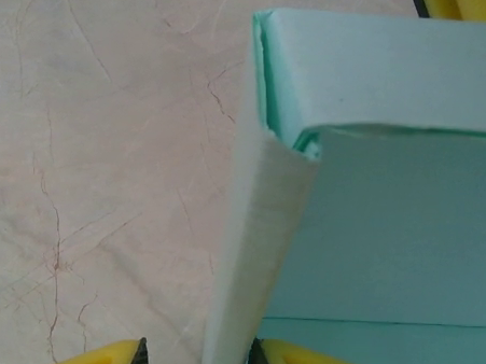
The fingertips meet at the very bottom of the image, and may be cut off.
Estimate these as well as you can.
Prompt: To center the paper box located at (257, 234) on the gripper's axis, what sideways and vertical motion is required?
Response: 1 centimeter to the right and 4 centimeters up should do it.

